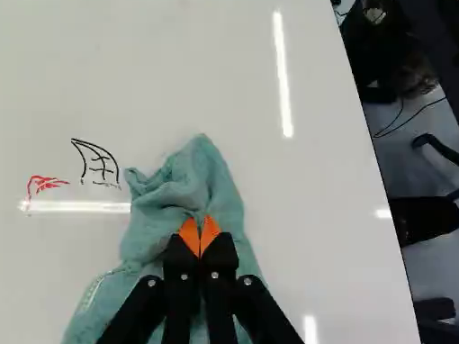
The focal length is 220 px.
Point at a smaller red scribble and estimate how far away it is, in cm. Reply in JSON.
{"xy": [44, 184], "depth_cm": 22.8}
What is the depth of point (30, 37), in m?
0.278
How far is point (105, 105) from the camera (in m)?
0.256
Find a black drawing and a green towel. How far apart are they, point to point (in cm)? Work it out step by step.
Black drawing: pixel (98, 164), depth ≈ 23.6 cm
Green towel: pixel (93, 327), depth ≈ 18.9 cm
Difference across the image ≈ 15.1 cm
Depth difference = 23.6 - 18.9 = 4.7 cm
Total distance = √(difference across the image² + depth difference²) = √(15.1² + 4.7²) = 15.8 cm
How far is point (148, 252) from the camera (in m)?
0.191
